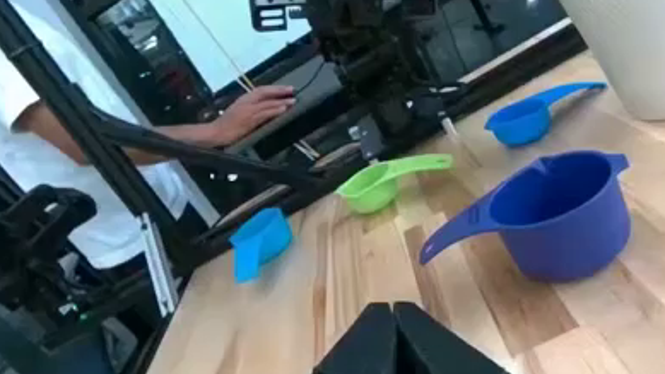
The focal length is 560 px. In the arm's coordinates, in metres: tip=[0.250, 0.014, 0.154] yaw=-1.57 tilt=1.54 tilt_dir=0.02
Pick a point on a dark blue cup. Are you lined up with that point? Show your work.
Dark blue cup: pixel (563, 231)
Spot straight below the gripper: below the picture
Error right in the picture ≈ 0.070 m
Error up in the picture ≈ 0.215 m
Picture right, in the arm's axes = (cos(yaw), sin(yaw)) = (cos(-1.57), sin(-1.57)) = (0.001, -1.000)
Picture up, in the arm's axes = (-sin(yaw), cos(yaw)) = (1.000, 0.001)
Move = error right × picture right + error up × picture up = 0.070 × (0.001, -1.000) + 0.215 × (1.000, 0.001) = (0.215, -0.070) m
Target = tip + move = (0.250, 0.014) + (0.215, -0.070) = (0.465, -0.056) m
Length of the move = √(0.215² + (-0.070)²) = 0.226 m
Lined up (within 0.02 m)? 0.226 ≥ 0.02, so no
